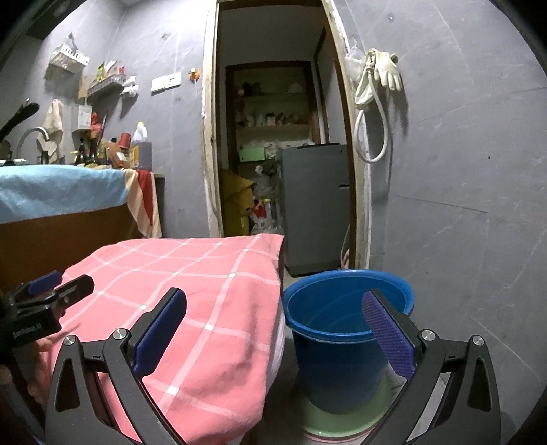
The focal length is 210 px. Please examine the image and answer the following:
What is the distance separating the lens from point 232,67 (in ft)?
6.08

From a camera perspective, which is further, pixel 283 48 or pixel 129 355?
pixel 283 48

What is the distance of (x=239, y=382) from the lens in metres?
0.17

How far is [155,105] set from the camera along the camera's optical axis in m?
0.82

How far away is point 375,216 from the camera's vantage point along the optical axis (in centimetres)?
93.3

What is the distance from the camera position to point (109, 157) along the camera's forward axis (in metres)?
0.69

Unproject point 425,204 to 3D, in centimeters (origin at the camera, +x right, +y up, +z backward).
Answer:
(56.5, 8.9, -61.5)

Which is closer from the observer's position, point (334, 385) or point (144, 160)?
point (334, 385)

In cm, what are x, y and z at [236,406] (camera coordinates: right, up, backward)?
(-3.4, -17.0, -14.6)

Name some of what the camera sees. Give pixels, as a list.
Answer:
- blue bucket [345, 329]

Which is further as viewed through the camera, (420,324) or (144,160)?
(144,160)

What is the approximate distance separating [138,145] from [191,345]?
0.83m

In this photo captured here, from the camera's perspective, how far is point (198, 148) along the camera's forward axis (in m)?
0.88

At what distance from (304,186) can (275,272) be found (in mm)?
1016

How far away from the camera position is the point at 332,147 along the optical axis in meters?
1.24

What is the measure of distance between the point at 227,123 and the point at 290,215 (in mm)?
1359

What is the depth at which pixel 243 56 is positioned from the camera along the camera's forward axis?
178.7 centimetres

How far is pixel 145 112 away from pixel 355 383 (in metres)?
1.32
